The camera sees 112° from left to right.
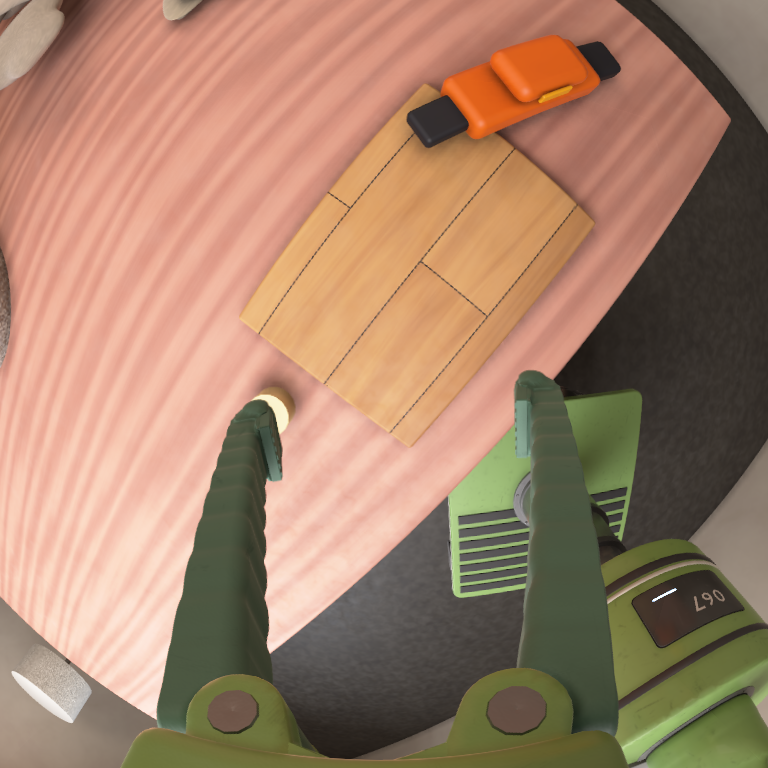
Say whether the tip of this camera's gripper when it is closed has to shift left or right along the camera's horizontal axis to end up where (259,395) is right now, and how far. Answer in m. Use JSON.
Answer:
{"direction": "left", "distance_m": 0.199}

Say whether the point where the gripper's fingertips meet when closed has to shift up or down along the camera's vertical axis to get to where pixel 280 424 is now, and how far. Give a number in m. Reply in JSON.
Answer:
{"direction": "down", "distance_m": 0.043}

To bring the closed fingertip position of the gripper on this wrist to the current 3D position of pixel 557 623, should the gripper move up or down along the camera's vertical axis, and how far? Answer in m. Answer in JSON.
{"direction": "down", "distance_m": 0.027}

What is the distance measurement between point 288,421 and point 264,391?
6.2cm

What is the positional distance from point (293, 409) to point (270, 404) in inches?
1.79

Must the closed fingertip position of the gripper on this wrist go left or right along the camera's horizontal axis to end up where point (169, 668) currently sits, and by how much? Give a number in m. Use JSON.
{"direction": "left", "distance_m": 0.050}

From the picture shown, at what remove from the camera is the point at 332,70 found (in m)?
0.490

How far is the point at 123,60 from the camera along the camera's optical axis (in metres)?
0.468

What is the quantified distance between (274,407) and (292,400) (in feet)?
0.142

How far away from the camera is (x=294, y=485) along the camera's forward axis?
67.6 cm

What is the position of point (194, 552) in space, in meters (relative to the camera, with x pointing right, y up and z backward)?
(-0.055, -0.049, -0.097)

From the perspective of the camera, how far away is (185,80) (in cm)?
49.0

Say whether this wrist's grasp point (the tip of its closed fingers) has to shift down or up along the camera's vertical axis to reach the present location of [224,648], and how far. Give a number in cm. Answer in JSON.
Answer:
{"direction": "down", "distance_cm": 3.5}

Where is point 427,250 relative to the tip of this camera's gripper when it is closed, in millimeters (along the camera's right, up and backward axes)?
(57, 214, -315)

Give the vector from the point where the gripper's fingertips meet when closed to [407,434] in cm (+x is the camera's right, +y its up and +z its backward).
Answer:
(3.1, -6.1, -39.0)

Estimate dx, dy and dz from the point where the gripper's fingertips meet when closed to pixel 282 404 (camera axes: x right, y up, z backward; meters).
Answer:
(-0.162, -0.012, -0.355)

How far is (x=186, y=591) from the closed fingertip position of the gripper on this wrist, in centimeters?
16.5

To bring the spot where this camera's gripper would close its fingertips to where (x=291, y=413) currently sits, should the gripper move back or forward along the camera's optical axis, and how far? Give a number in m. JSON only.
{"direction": "forward", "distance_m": 0.379}

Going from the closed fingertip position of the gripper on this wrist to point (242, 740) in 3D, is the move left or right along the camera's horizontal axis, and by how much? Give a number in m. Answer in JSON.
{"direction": "left", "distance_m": 0.028}

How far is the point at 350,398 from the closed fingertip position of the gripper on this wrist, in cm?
38.2
